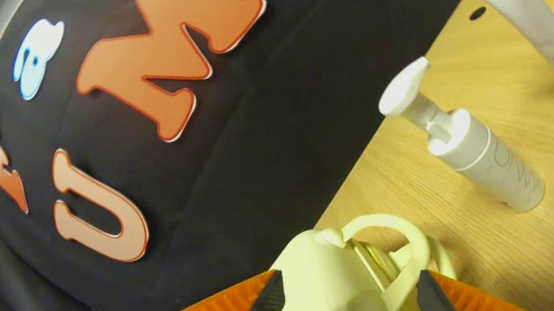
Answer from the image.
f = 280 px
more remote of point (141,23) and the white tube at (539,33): point (141,23)
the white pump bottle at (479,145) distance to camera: 161 millimeters
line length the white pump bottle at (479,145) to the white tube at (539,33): 145 millimeters
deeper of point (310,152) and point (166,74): point (310,152)
